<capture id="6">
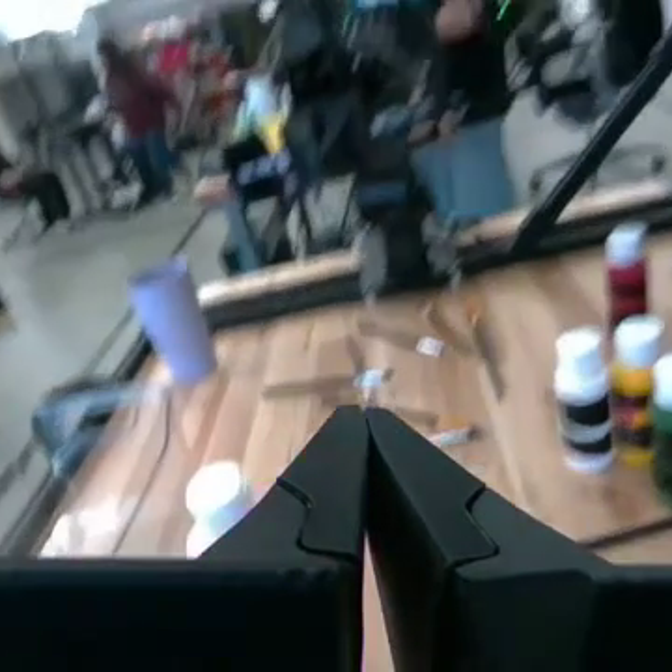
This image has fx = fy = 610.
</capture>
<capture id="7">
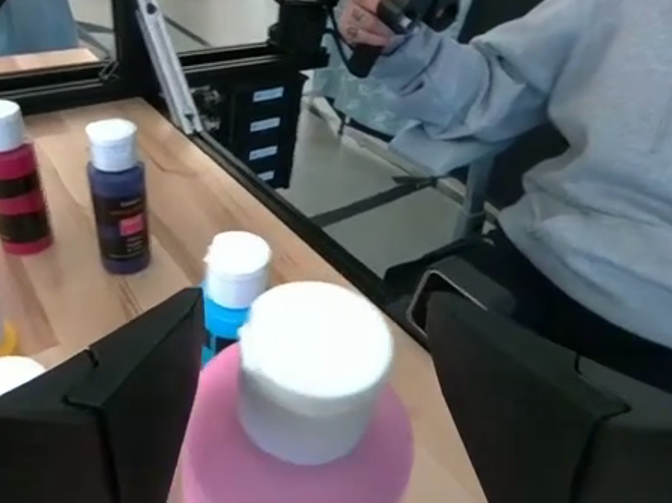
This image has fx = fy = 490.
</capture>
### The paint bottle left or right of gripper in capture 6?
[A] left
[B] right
[B]

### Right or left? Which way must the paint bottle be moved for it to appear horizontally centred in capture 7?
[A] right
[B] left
[A]

